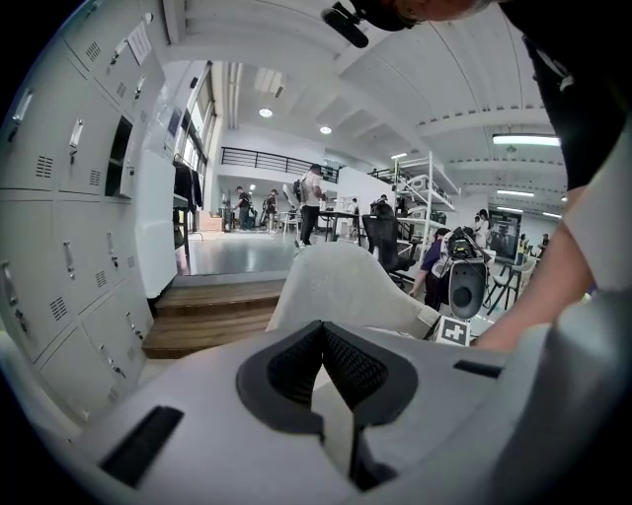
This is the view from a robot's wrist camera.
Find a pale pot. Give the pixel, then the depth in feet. not in view
